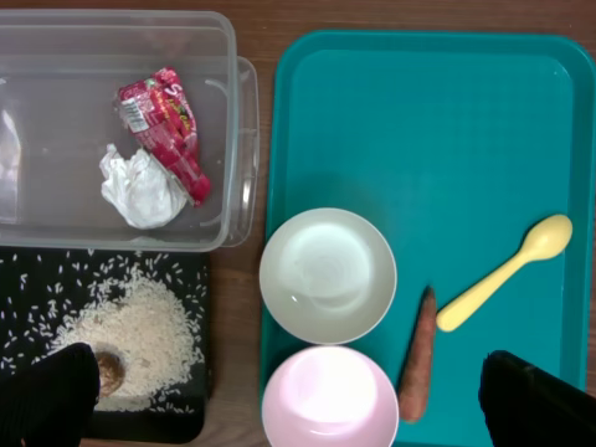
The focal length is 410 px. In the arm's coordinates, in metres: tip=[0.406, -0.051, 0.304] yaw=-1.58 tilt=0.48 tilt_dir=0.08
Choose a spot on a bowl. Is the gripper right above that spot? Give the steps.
Bowl: pixel (329, 267)
Where the gripper would land: (302, 266)
Gap right in the picture ≈ 0.026 m
Gap up in the picture ≈ -0.001 m
Picture right, in the arm's axes = (cos(yaw), sin(yaw)) = (cos(-1.58), sin(-1.58)) = (-0.009, -1.000)
Picture up, in the arm's axes = (-sin(yaw), cos(yaw)) = (1.000, -0.009)
Move = gap right * picture right + gap up * picture up = 0.026 * (-0.009, -1.000) + (-0.001) * (1.000, -0.009) = (-0.001, -0.026) m
Target = tip + move = (0.406, -0.051) + (-0.001, -0.026) = (0.405, -0.077) m
Distance to move = sqrt((-0.001)^2 + (-0.026)^2) = 0.026 m
Lined up (within 0.02 m)? 0.026 >= 0.02, so no
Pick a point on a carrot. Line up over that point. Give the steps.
Carrot: pixel (415, 385)
Where the gripper would land: (302, 266)
Gap right in the picture ≈ 0.106 m
Gap up in the picture ≈ -0.107 m
Picture right, in the arm's axes = (cos(yaw), sin(yaw)) = (cos(-1.58), sin(-1.58)) = (-0.009, -1.000)
Picture up, in the arm's axes = (-sin(yaw), cos(yaw)) = (1.000, -0.009)
Move = gap right * picture right + gap up * picture up = 0.106 * (-0.009, -1.000) + (-0.107) * (1.000, -0.009) = (-0.108, -0.105) m
Target = tip + move = (0.406, -0.051) + (-0.108, -0.105) = (0.298, -0.156) m
Distance to move = sqrt((-0.108)^2 + (-0.105)^2) = 0.151 m
Lined up before moving (within 0.02 m)? 0.151 >= 0.02, so no
